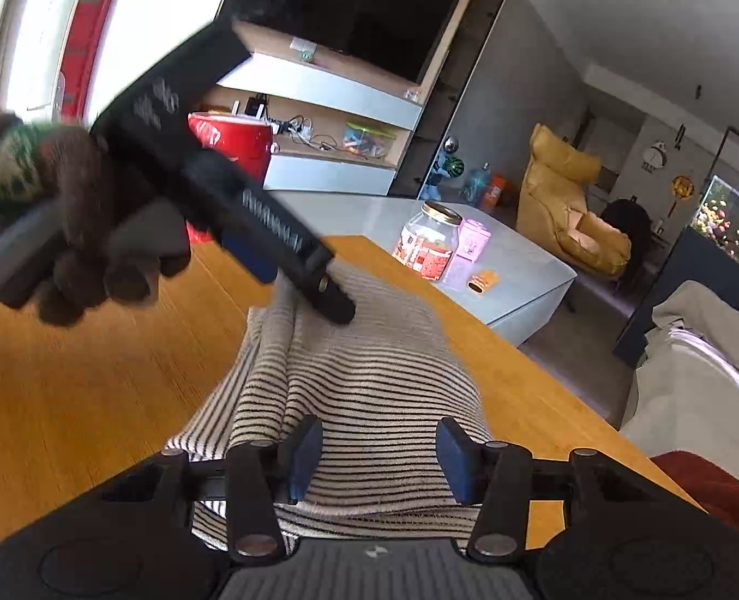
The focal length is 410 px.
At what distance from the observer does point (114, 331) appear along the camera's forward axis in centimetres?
25.6

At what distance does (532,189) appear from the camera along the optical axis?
2.413 m

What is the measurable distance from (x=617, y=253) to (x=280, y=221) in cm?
252.3

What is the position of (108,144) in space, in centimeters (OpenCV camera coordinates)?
(-12.5, -7.8, 15.8)

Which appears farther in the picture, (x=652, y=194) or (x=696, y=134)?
(x=652, y=194)

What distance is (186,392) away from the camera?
9.40 inches

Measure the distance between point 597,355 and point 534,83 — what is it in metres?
3.347

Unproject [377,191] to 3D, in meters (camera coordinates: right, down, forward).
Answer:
(0.055, -0.810, 2.978)

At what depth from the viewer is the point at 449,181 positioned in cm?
383.3

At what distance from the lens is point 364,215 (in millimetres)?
1076

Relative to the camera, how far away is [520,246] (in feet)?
4.871

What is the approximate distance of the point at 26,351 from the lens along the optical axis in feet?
0.672

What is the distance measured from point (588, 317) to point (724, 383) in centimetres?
148.1

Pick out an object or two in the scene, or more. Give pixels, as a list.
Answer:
- garment (372, 375)

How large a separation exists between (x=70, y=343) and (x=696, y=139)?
20.197 ft

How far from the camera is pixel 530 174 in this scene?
2.508m

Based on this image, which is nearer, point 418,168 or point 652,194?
point 418,168

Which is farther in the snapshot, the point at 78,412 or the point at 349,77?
the point at 349,77
